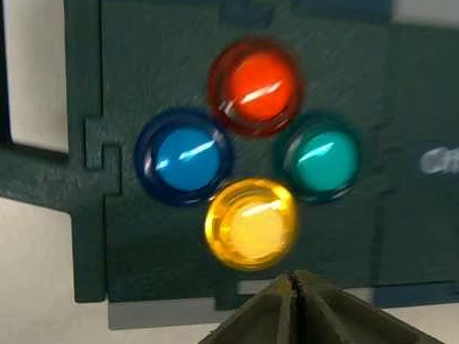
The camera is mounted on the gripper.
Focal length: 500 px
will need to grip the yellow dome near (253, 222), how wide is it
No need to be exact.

3 cm.

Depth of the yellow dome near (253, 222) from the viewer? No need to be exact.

17 cm.

